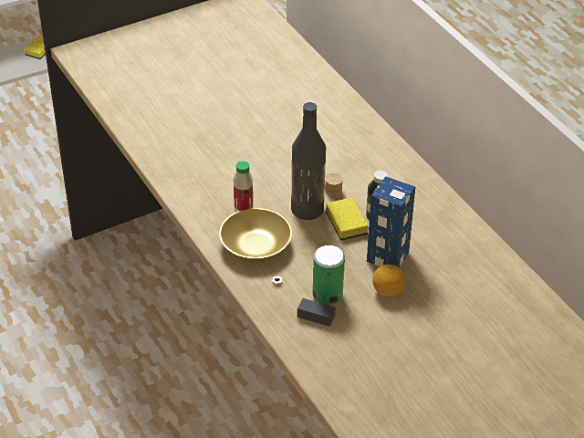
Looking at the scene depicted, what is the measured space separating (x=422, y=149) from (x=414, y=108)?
11.4 cm

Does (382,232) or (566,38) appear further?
(566,38)

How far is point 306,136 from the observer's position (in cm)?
283.8

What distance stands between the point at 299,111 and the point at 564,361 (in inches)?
38.73

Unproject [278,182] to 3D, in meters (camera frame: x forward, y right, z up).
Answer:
(3.076, -0.031, 0.088)

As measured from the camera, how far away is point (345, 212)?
9.706 feet

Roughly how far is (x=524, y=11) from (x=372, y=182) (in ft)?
7.127

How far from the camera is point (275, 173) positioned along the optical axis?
3.097m

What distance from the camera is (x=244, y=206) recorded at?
2969mm

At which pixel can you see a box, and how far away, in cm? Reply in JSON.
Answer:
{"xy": [391, 223], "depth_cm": 277.1}

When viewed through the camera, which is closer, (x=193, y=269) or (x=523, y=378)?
(x=523, y=378)

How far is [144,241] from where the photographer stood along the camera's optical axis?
12.928 feet

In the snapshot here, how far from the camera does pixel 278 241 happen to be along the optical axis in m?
2.916

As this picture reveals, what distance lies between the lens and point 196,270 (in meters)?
3.852

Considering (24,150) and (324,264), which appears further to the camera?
(24,150)

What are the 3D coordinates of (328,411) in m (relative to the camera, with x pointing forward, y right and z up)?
(2.575, 0.072, -0.383)

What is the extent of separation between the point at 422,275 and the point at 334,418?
0.446 meters

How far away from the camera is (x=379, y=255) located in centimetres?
285.0
